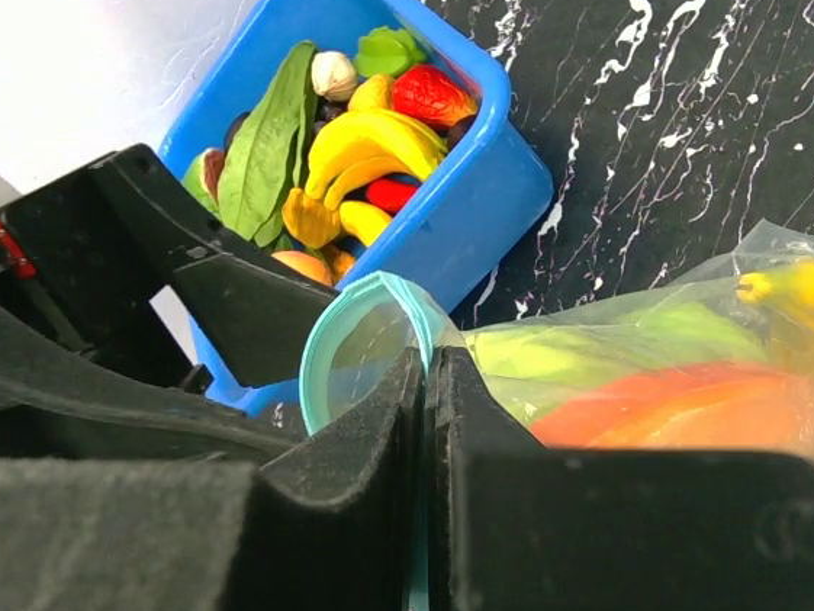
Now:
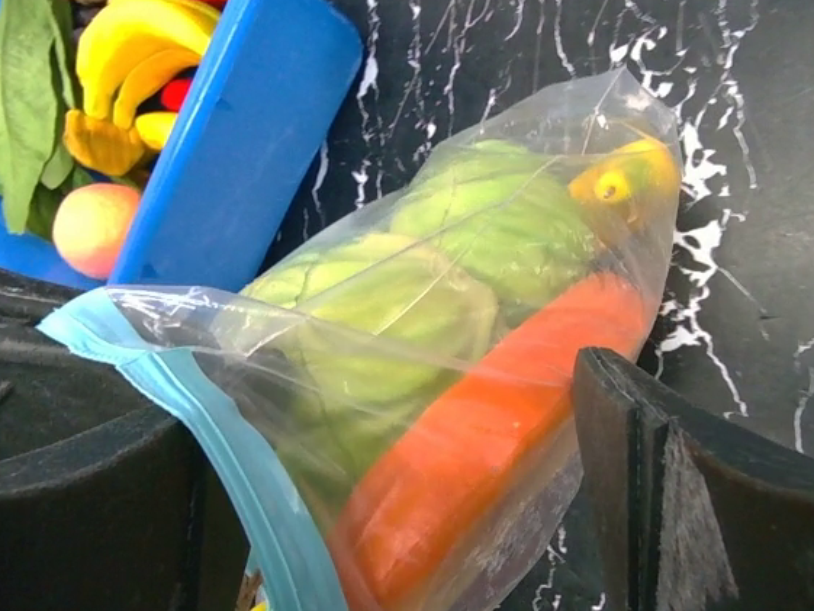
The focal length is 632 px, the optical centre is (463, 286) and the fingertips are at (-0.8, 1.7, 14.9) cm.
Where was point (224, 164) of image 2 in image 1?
[411, 269]
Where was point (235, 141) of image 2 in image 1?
[426, 252]
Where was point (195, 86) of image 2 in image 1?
[417, 195]
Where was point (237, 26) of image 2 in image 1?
[467, 156]
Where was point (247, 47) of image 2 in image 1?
[468, 174]
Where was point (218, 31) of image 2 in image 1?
[449, 156]
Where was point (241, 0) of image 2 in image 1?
[476, 135]
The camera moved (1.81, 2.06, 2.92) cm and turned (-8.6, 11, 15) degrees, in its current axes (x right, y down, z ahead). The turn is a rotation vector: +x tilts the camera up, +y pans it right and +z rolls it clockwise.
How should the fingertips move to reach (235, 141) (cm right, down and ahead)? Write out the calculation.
In image 1: (426, 252)
Lens distortion: small
Corrected for the turn = (426, 252) rotated by (8.6, -11, -15) degrees = (280, 181)
Parallax in x = 280 − 235 = 45 px
Pixels from centre = 280 − 463 = -183 px
Depth = (focal length × move right − pixels from centre × move ahead) ÷ parallax = (632 × 1.81 − (-183) × 2.92) ÷ 45 = (1143.92 − (-534.36)) ÷ 45 = 1678.28 ÷ 45 = 37.3 cm
Right of the camera = (x − centre x) × depth ÷ focal length = (235 − 463) × 37.3 ÷ 632 = -13.5 cm
Down from the camera = (y − centre y) × depth ÷ focal length = (141 − 286) × 37.3 ÷ 632 = -8.6 cm
From the fingertips = (right, down, depth) − fingertips = (-13.5, -8.6, 37.3) − (-0.8, 1.7, 14.9) = (-12.7, -10.3, 22.4) cm
Between the fingers? no
